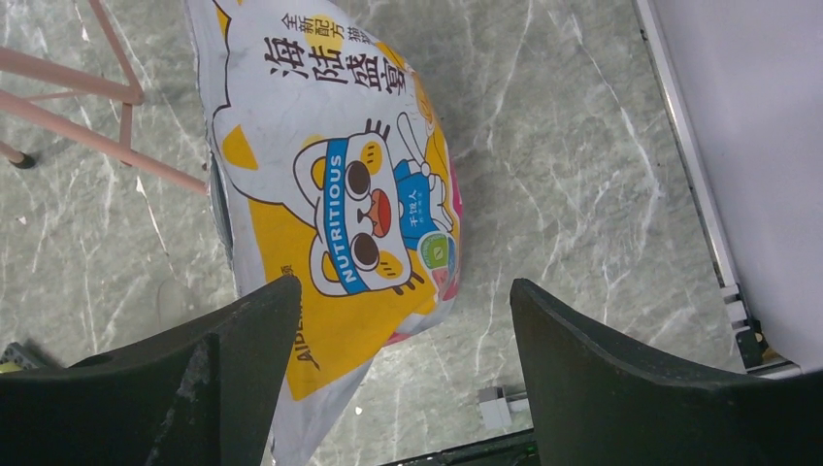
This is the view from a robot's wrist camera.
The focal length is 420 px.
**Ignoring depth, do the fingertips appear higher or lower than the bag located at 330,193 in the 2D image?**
lower

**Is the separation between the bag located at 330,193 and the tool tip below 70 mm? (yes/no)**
no

